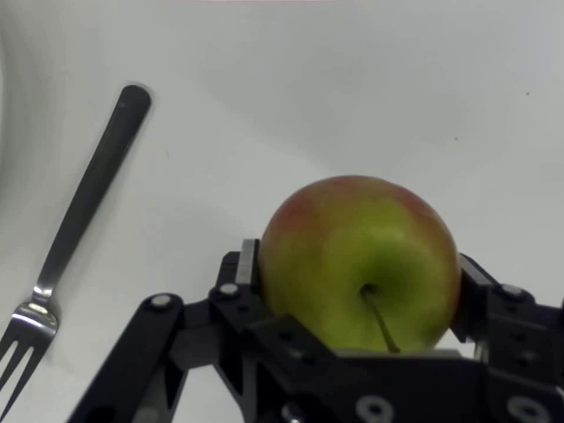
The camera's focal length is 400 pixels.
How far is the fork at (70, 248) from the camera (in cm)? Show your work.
Real size ≈ 18.8 cm
Edge pixels: (1, 389), (148, 93)
Size in the image = √((148 − 1)² + (389 − 93)²) = 330 px
Depth = focal length × real size ÷ size in the image = 400 × 18.8 ÷ 330 = 22.8 cm
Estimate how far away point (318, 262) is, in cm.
12.5
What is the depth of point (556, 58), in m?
0.212
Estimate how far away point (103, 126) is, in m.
0.208
